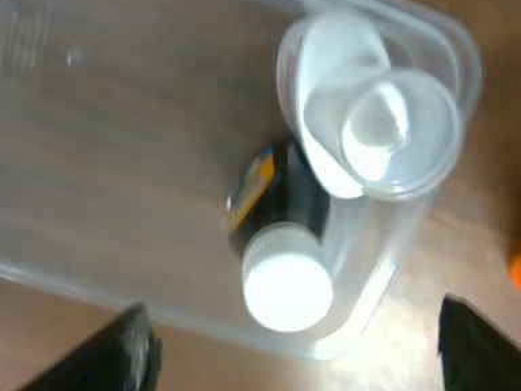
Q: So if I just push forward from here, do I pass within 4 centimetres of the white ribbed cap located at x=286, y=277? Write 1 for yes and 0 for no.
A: 1
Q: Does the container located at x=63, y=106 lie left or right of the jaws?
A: left
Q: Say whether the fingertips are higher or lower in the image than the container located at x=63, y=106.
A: lower
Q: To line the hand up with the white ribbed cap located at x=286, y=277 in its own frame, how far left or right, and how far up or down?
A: right by 0.3 centimetres, down by 2.1 centimetres
